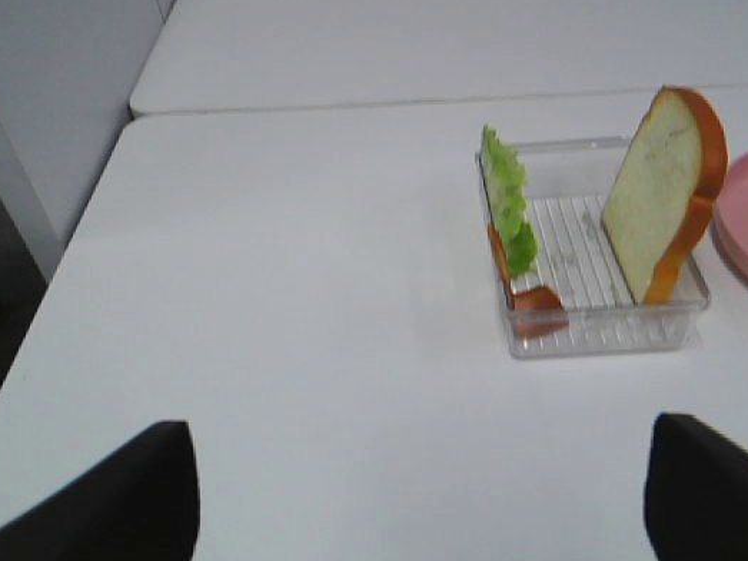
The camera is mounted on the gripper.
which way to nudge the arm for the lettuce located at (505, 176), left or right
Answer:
right
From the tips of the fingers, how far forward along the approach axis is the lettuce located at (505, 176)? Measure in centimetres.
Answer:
40.0 cm
